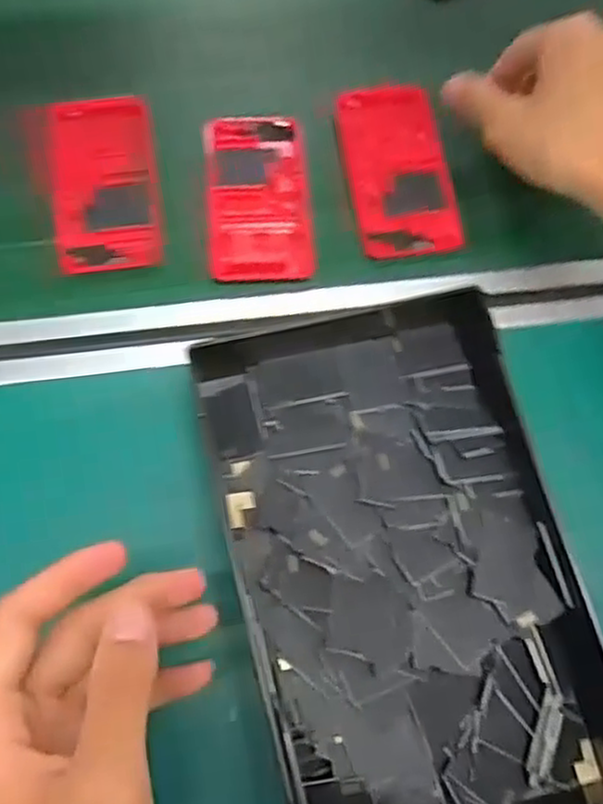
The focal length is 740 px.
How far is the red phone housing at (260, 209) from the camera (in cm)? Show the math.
Edges: (255, 116), (263, 281)
True size ≈ 10.3 cm
Size in pixels = √((263 − 255)² + (281 − 116)²) = 165 px
Depth = focal length × true size ÷ size in pixels = 740 × 10.3 ÷ 165 = 46.2 cm
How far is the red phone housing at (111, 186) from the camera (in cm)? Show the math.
Edges: (95, 100), (112, 271)
True size ≈ 10.8 cm
Size in pixels = √((112 − 95)² + (271 − 100)²) = 172 px
Depth = focal length × true size ÷ size in pixels = 740 × 10.8 ÷ 172 = 46.5 cm
